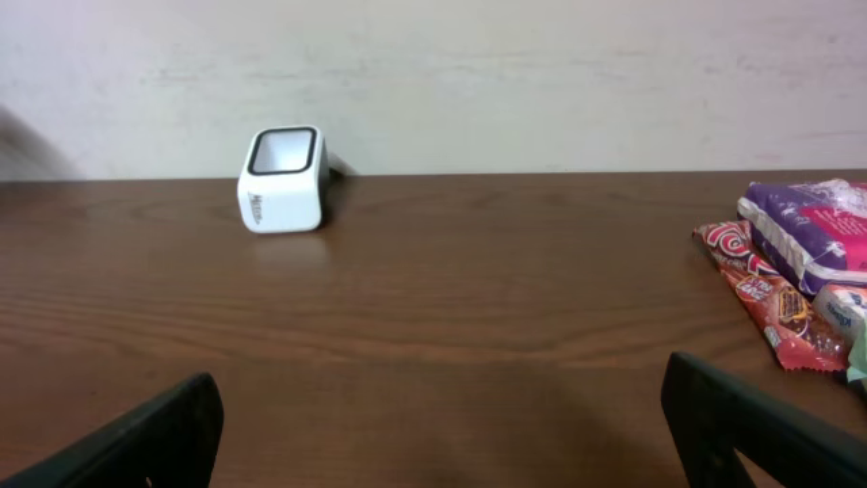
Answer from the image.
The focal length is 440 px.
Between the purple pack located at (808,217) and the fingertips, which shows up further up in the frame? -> the purple pack located at (808,217)
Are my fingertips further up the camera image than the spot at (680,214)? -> no
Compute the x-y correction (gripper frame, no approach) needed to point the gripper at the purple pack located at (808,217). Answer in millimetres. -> 304 mm to the right / 57 mm down
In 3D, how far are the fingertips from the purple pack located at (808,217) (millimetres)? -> approx. 403 mm
